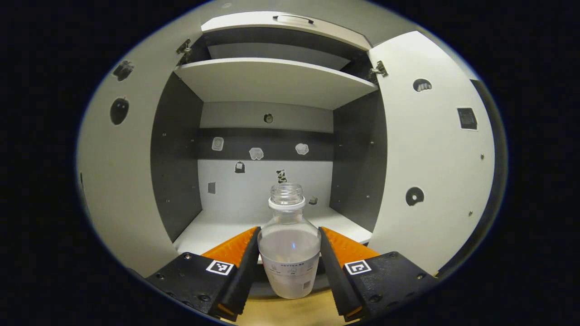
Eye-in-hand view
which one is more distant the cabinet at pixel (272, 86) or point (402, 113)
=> cabinet at pixel (272, 86)
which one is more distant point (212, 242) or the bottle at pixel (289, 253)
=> point (212, 242)
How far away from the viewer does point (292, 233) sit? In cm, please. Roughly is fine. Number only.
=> 10
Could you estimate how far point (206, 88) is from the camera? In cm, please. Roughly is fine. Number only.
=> 30
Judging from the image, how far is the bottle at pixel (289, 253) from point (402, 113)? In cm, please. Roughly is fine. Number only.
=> 33
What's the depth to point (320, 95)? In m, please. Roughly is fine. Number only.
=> 0.38
